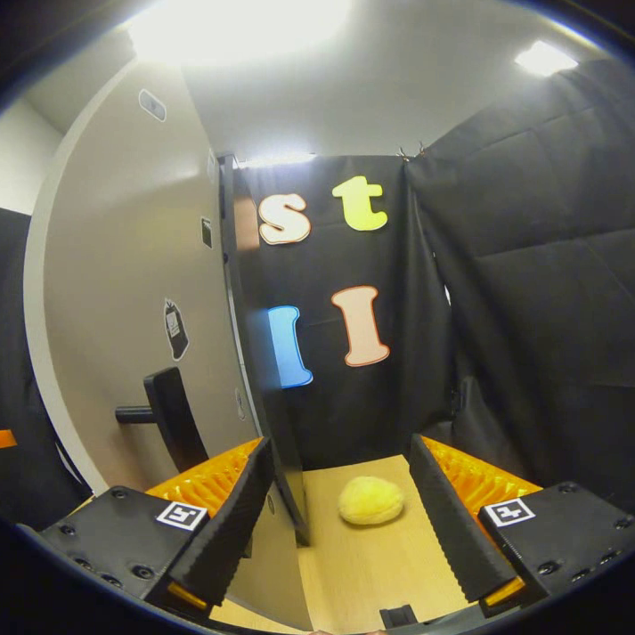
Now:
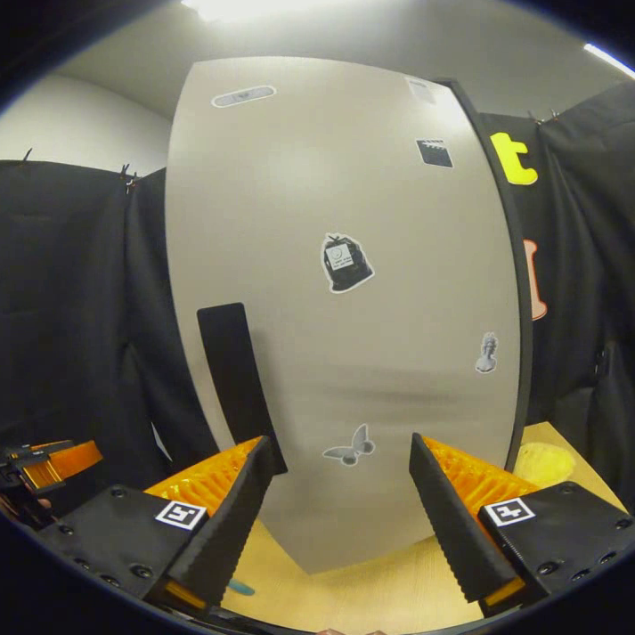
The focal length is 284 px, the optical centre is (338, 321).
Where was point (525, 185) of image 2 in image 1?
[371, 231]
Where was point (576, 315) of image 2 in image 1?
[425, 354]
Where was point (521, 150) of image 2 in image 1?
[376, 192]
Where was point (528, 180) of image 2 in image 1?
[376, 224]
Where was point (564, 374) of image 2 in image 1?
[417, 409]
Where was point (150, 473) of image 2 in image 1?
[60, 497]
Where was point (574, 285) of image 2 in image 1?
[421, 324]
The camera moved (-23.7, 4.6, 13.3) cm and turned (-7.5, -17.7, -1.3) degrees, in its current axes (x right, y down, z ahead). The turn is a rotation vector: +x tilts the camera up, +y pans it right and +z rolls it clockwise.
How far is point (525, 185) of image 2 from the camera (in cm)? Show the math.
Match in image 1: (371, 231)
Lens distortion: too large to triangulate
Depth by eye ≈ 77.4 cm
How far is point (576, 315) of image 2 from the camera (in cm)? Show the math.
Match in image 1: (425, 354)
Lens distortion: too large to triangulate
Depth by eye ≈ 77.2 cm
